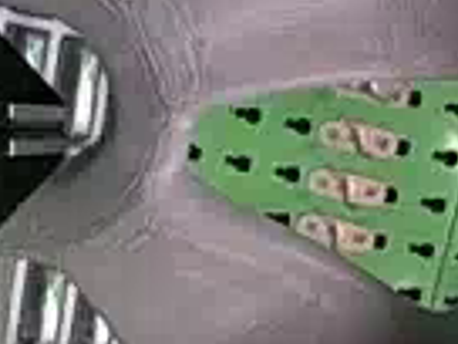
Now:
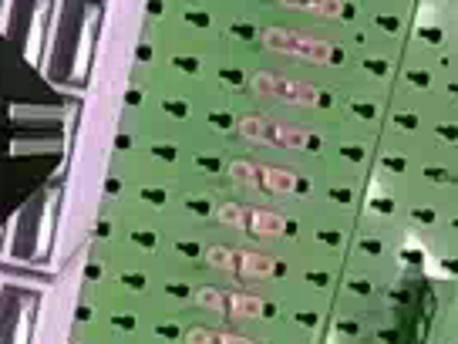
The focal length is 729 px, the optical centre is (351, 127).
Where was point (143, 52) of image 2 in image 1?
hidden
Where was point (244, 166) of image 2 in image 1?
[336, 128]
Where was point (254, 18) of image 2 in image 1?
out of view
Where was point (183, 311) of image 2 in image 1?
hidden
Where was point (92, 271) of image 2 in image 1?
hidden
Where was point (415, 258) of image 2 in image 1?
out of view
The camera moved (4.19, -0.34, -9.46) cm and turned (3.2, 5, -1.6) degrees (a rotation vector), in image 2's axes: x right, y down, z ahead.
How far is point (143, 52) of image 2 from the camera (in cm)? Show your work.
Same point in image 1: hidden, so can't triangulate
Estimated depth ≈ 78.7 cm
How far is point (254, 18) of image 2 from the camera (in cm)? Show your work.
Same point in image 1: out of view, so can't triangulate
Estimated depth ≈ 78.4 cm
